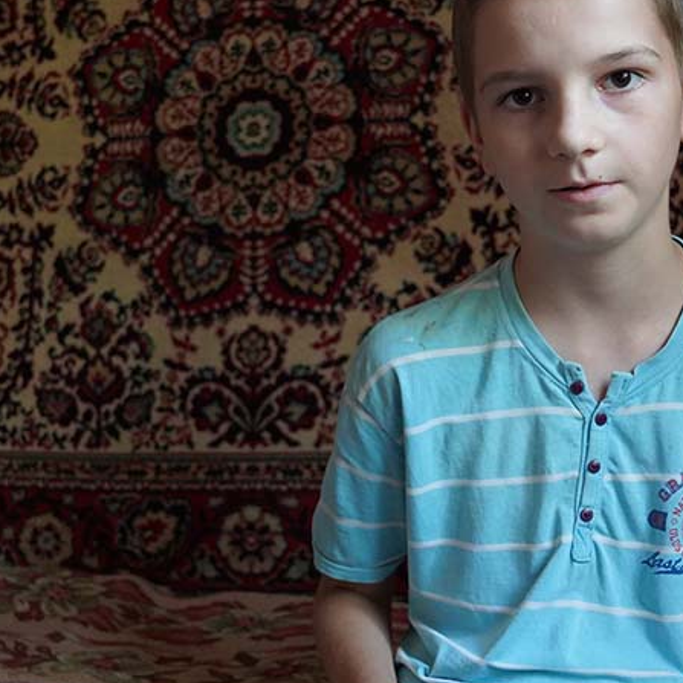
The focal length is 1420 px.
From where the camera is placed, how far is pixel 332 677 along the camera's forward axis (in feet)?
3.99

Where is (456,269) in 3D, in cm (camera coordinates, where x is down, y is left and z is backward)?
(-12, -20, -244)

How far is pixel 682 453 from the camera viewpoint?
113 cm

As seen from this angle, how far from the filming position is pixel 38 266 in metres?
2.65

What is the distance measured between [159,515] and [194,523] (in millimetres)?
71

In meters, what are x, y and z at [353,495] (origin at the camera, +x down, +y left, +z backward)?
(0.13, -0.01, -1.23)

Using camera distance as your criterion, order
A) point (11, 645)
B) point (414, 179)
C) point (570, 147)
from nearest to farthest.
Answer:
1. point (570, 147)
2. point (11, 645)
3. point (414, 179)

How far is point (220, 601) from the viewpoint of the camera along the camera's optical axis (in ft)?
7.81

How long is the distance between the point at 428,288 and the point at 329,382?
243 millimetres

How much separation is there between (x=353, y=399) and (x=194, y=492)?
1.40 metres

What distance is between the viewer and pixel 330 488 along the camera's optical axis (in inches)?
49.0

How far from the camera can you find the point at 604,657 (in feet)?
3.65

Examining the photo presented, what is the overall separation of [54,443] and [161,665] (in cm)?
76

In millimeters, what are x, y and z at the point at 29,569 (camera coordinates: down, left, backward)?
(411, 563, -2549)

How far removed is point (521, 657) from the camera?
1110 mm

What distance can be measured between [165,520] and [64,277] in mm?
490

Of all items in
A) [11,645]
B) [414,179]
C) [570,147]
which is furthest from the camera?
[414,179]

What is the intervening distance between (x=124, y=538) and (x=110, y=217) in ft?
1.94

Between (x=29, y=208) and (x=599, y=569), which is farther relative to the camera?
(x=29, y=208)

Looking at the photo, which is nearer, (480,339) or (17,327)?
(480,339)

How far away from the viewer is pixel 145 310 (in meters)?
2.60

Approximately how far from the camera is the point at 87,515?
2.63 metres

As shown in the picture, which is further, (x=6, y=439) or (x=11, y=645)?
(x=6, y=439)
